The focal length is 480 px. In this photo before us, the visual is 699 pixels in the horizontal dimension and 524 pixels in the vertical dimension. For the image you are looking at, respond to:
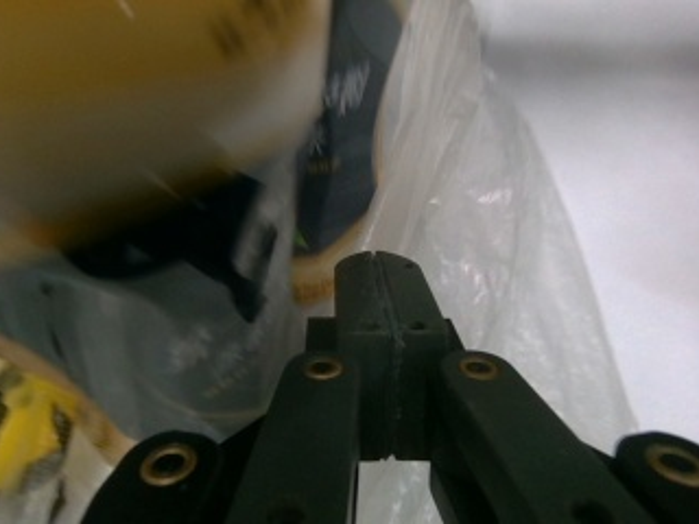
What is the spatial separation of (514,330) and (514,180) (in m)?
0.070

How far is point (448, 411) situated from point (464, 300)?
0.106 m

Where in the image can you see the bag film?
[492, 219]

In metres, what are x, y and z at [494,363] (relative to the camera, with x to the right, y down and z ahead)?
(0.022, 0.016, 0.074)

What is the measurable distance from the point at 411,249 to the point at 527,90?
0.392 feet

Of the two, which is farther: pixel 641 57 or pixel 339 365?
pixel 641 57

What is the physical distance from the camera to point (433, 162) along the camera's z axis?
0.202 meters

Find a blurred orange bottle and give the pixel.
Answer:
[84,99]

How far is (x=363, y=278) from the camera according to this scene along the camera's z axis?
0.327ft

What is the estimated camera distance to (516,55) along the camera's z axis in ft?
0.841

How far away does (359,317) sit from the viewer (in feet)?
0.278

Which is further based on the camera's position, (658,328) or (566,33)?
(566,33)

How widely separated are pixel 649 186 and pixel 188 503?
22.1cm

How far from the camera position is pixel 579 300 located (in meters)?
0.174

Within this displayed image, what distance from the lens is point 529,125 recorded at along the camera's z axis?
0.224 meters

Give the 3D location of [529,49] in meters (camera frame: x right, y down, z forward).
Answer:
(0.097, -0.116, 0.261)

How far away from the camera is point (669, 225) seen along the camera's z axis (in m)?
0.194

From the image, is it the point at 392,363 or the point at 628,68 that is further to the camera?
the point at 628,68

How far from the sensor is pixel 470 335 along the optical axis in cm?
16.3
